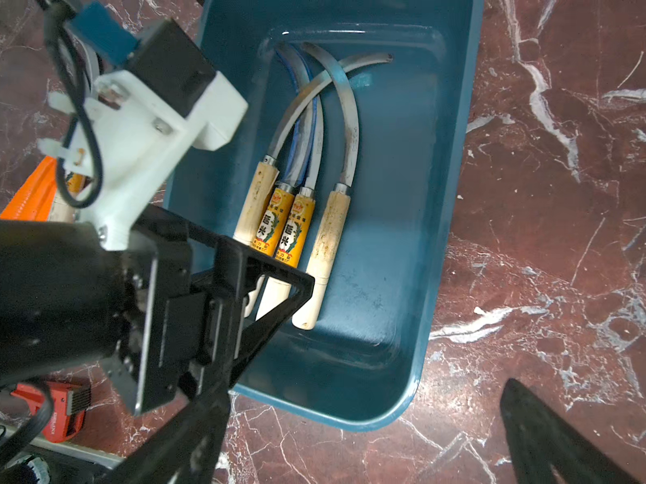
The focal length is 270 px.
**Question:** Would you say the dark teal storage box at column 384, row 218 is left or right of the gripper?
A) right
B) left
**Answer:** A

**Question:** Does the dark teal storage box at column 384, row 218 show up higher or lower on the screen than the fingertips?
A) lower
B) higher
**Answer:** B

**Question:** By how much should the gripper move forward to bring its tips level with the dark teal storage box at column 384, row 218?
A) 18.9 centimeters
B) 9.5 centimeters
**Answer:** A

